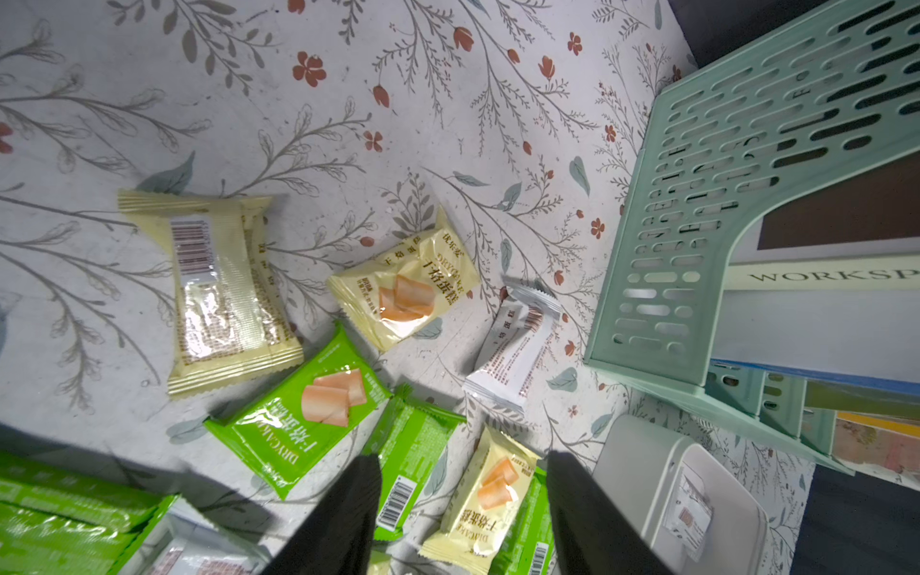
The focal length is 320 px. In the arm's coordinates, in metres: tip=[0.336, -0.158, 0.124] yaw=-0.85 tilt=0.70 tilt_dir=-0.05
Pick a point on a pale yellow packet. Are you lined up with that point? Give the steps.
Pale yellow packet: at (394, 292)
Spot straight below the gripper: (372, 387)
Offset right in the picture ≈ 0.011 m
Offset up in the picture ≈ 0.049 m
Picture right, in the arm's axes = (cos(yaw), sin(yaw)) = (cos(-0.85), sin(-0.85)) = (0.660, -0.751)
Picture up, in the arm's axes = (-sin(yaw), cos(yaw)) = (0.751, 0.660)
Move = offset right × picture right + offset up × picture up = 0.011 × (0.660, -0.751) + 0.049 × (0.751, 0.660) = (0.044, 0.024) m
Goal = tip + move = (0.336, -0.158) + (0.044, 0.024) = (0.380, -0.134) m
Distance to move = √(0.044² + 0.024²) = 0.050 m
Lined up (within 0.02 m)? 0.050 ≥ 0.02, so no
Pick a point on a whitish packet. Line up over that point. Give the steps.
Whitish packet: at (500, 380)
Spot straight below the gripper: (372, 387)
Offset right in the picture ≈ 0.083 m
Offset up in the picture ≈ -0.007 m, after correcting for the viewing angle (in raw pixels, the point is above the landing spot)
Picture right, in the arm's axes = (cos(yaw), sin(yaw)) = (cos(-0.85), sin(-0.85)) = (0.660, -0.751)
Picture up, in the arm's axes = (-sin(yaw), cos(yaw)) = (0.751, 0.660)
Move = offset right × picture right + offset up × picture up = 0.083 × (0.660, -0.751) + (-0.007) × (0.751, 0.660) = (0.050, -0.067) m
Goal = tip + move = (0.336, -0.158) + (0.050, -0.067) = (0.386, -0.225) m
Distance to move = √(0.050² + (-0.067)²) = 0.084 m
Lined up already (within 0.02 m)? 0.084 ≥ 0.02, so no
